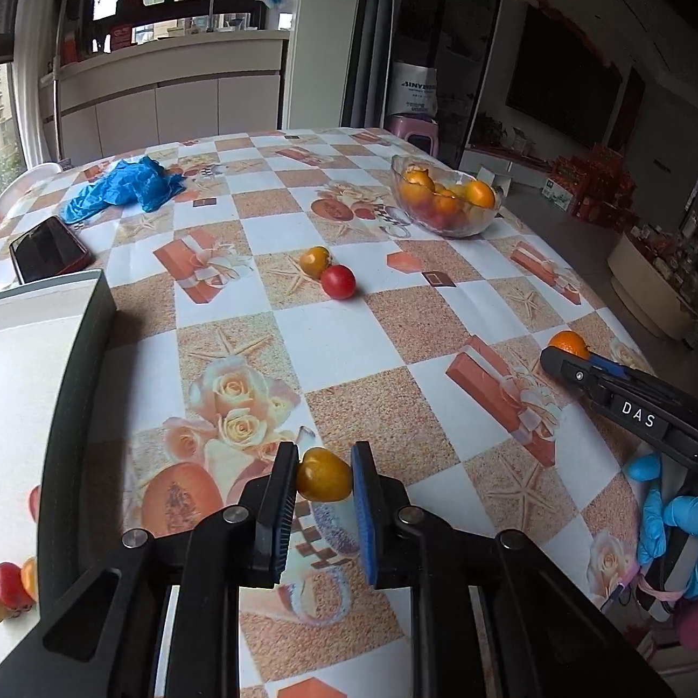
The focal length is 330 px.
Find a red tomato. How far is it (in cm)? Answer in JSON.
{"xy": [337, 280], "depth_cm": 21.3}
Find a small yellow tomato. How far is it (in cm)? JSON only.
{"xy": [314, 261], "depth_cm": 22.6}
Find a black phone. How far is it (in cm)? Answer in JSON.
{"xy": [50, 249], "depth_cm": 23.3}
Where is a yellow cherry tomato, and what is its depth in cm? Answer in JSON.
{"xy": [322, 475], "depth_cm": 10.7}
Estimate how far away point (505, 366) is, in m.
0.207
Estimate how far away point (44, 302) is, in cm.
17.6
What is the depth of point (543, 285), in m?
0.282
